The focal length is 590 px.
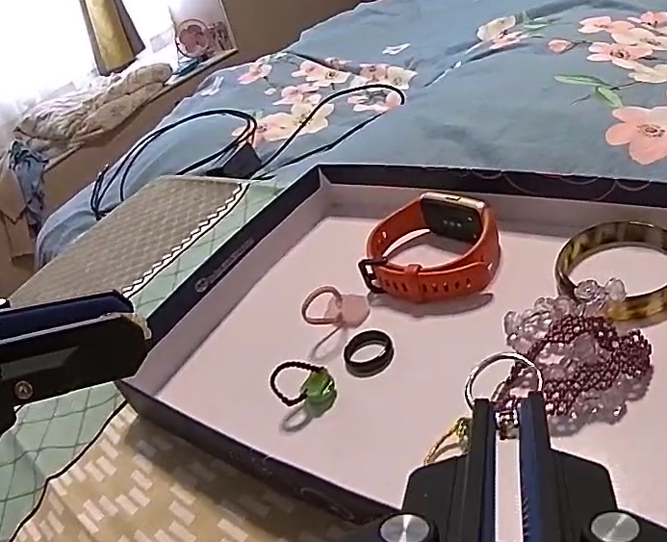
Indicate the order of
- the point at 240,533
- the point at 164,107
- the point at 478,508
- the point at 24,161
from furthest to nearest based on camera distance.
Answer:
the point at 164,107 → the point at 24,161 → the point at 240,533 → the point at 478,508

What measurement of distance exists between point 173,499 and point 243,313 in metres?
0.12

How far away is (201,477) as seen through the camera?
24.2 cm

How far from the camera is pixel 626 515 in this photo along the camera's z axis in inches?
2.90

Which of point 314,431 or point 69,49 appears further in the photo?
point 69,49

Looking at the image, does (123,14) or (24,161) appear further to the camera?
(123,14)

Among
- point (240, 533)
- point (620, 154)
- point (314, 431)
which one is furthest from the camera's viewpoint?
point (620, 154)

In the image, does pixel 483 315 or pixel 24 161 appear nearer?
pixel 483 315

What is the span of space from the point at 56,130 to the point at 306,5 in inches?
52.11

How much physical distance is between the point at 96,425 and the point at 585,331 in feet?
0.82

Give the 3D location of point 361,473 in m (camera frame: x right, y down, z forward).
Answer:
(0.008, 0.075, 0.213)

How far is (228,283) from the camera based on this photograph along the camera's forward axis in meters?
0.33

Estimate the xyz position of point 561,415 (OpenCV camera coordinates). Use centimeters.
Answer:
(8.0, 5.2, 19.5)

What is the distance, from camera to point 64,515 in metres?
0.25

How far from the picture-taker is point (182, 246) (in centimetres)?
42.5

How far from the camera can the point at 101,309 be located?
0.18 meters

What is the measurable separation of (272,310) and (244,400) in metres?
0.06

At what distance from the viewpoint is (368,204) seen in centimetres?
36.2

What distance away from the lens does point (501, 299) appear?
0.852 ft

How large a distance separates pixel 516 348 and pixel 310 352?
0.321 ft

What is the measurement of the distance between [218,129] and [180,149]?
72 millimetres

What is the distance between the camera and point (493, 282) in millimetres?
271

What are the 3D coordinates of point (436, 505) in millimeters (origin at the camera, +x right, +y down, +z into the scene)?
(15, 37, 88)
